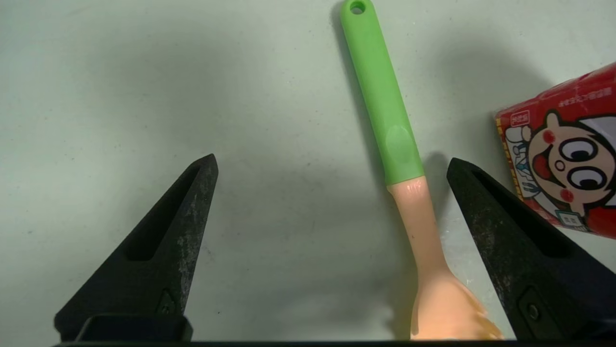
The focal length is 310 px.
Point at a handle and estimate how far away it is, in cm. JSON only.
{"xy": [398, 151], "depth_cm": 12.0}
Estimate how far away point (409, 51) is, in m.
0.132
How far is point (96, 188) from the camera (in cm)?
13.6
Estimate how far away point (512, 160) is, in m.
0.122
